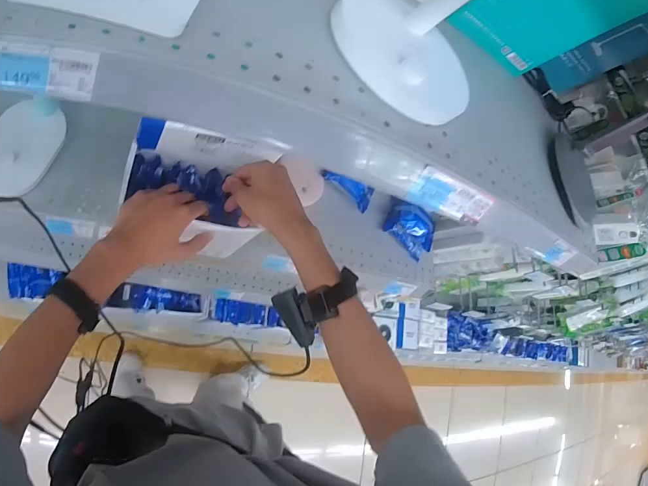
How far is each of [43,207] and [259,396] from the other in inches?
61.16

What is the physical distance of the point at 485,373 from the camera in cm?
208.1

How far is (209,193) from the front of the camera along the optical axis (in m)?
0.566

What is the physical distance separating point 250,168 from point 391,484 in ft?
1.280

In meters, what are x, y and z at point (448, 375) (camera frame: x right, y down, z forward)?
(0.655, 0.660, 1.917)

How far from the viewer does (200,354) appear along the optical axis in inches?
55.87

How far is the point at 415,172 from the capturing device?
354 millimetres

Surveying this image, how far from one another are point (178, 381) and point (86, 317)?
0.980 meters

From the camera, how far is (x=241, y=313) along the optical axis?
1.192 meters

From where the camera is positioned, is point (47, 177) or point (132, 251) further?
point (47, 177)

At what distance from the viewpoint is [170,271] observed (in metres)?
0.940

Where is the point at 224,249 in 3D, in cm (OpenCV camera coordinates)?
(-15.9, 0.9, 63.0)

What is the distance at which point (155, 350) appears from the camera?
1347 mm

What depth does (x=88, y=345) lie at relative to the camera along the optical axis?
1198 mm

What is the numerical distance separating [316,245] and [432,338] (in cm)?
138.4

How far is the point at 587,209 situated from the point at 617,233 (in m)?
0.173

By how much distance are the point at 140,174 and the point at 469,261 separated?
0.746 metres

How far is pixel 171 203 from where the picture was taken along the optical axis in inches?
17.20

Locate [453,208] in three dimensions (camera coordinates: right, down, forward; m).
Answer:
(0.132, -0.038, 0.395)
